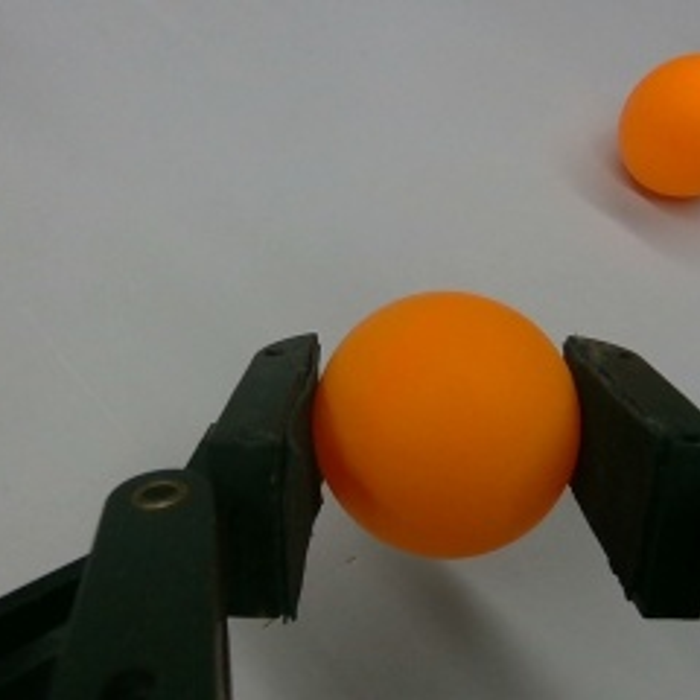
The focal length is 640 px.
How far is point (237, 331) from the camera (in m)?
0.16
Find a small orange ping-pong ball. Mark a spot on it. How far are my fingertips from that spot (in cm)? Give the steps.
Where the fingertips would meet: at (440, 386), depth ~ 11.2 cm
Small orange ping-pong ball: at (444, 401), depth ~ 7.4 cm
Ahead = object depth - fingertip depth = 7.4 - 11.2 = -3.8 cm
Right of the fingertips ~ -0.2 cm
Down from the fingertips ~ -0.1 cm
Straight-line distance = sqrt(ahead**2 + right**2 + down**2) = sqrt((-3.8)**2 + (-0.2)**2 + (-0.1)**2) = 3.8 cm
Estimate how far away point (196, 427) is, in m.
0.15
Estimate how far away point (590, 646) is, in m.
0.13
